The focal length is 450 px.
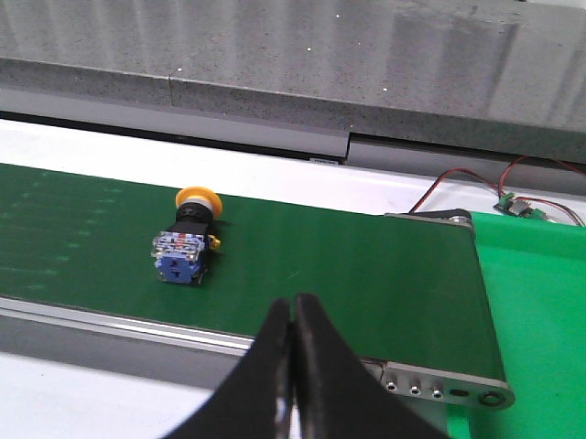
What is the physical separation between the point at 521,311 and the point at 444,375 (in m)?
0.171

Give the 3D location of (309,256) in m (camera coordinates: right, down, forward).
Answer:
(0.015, 0.038, 0.360)

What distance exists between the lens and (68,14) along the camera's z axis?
28.27 inches

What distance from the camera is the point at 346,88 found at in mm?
557

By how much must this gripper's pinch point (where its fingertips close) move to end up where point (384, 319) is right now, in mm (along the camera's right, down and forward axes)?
(63, 45, 198)

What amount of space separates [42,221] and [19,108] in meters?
0.335

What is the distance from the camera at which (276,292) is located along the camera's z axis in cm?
33.0

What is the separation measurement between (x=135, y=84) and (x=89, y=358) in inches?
13.61

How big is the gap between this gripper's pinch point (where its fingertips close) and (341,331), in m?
0.198

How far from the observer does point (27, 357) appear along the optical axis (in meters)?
0.352

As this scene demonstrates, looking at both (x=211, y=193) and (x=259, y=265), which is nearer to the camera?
(x=259, y=265)

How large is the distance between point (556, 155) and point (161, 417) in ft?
1.596

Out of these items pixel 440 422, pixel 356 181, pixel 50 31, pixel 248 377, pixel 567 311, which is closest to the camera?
pixel 248 377

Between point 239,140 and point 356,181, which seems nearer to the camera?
point 356,181

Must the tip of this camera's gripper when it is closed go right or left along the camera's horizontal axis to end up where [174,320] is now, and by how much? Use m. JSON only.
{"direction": "left", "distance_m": 0.081}

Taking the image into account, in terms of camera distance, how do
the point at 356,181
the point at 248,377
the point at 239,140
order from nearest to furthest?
the point at 248,377
the point at 356,181
the point at 239,140

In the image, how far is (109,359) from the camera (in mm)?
341

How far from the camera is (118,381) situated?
34.2cm

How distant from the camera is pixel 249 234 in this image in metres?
0.376

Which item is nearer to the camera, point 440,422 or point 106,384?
point 440,422

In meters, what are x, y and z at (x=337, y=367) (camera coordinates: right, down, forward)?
(0.008, 0.028, 0.079)

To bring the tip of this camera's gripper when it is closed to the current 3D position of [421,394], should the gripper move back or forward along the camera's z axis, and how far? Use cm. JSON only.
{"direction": "forward", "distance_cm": 17.2}

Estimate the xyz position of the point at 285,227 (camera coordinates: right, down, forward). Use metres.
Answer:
(-0.004, 0.016, 0.386)

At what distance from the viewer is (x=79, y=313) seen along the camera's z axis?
1.015 feet

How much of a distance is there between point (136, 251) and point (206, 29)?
467mm

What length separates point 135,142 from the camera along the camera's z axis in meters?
0.605

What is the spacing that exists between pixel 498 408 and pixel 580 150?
13.73 inches
